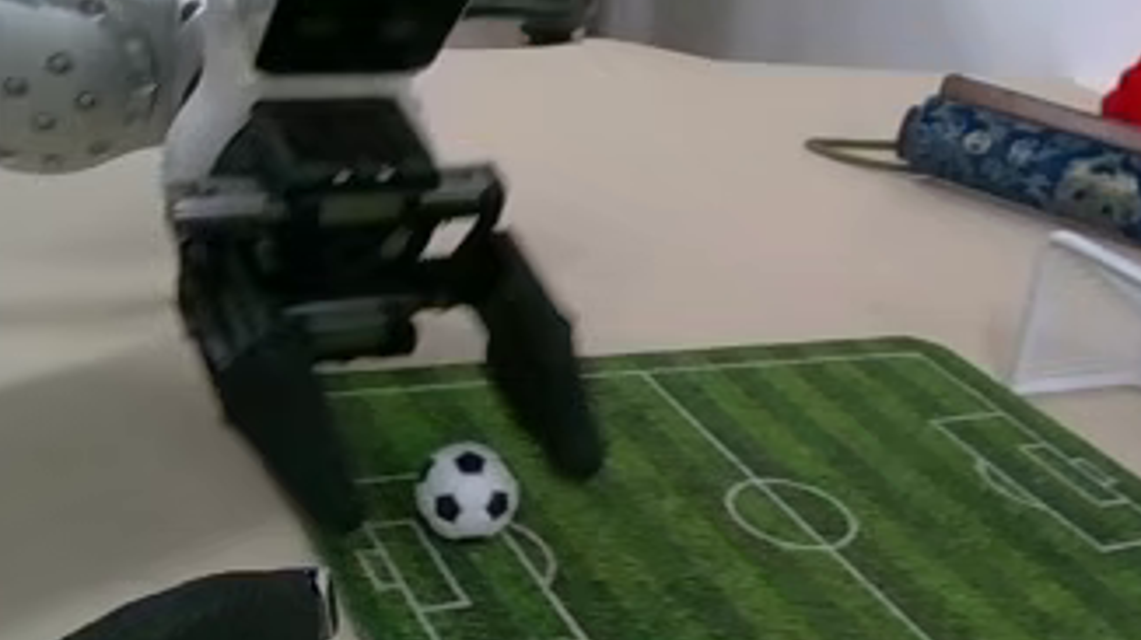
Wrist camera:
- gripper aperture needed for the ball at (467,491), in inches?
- Close to 1 inch.
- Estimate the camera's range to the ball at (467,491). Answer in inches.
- It's about 12 inches away.
